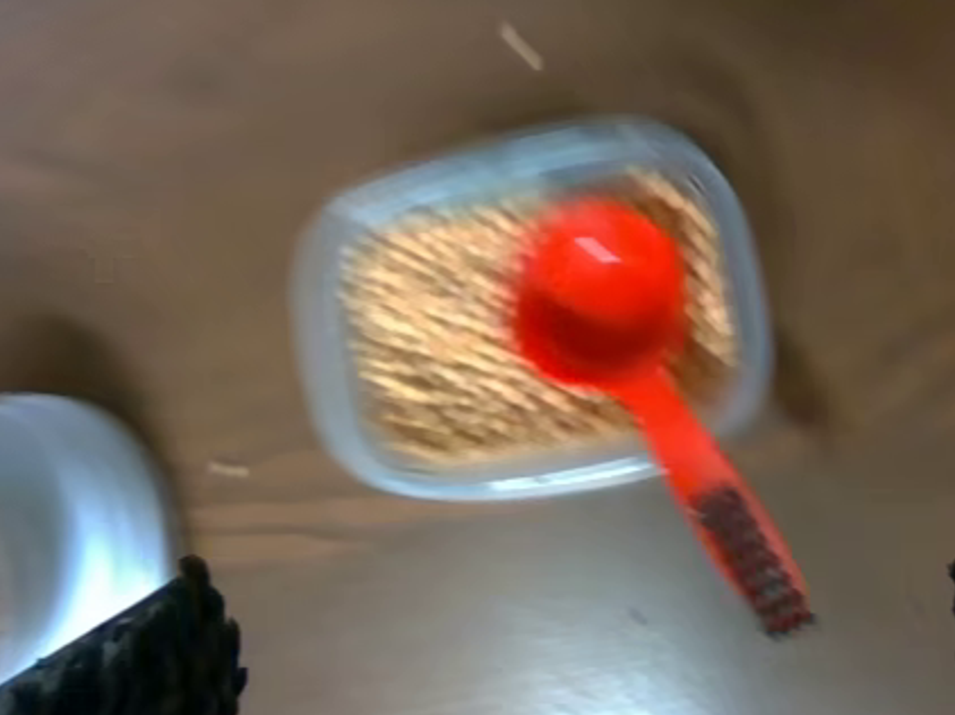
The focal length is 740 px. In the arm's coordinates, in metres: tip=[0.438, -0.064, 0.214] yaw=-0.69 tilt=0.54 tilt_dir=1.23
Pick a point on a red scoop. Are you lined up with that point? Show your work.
Red scoop: at (603, 272)
Going straight down, the gripper lands at: (662, 486)
Error right in the picture ≈ -0.023 m
Error up in the picture ≈ 0.075 m
Picture right, in the arm's axes = (cos(yaw), sin(yaw)) = (cos(-0.69), sin(-0.69)) = (0.771, -0.637)
Picture up, in the arm's axes = (-sin(yaw), cos(yaw)) = (0.637, 0.771)
Move = error right · picture right + error up · picture up = -0.023 · (0.771, -0.637) + 0.075 · (0.637, 0.771) = (0.030, 0.072) m
Target = tip + move = (0.438, -0.064) + (0.030, 0.072) = (0.468, 0.008) m
Distance to move = √(0.030² + 0.072²) = 0.078 m
Lined up (within 0.02 m)? 0.078 ≥ 0.02, so no
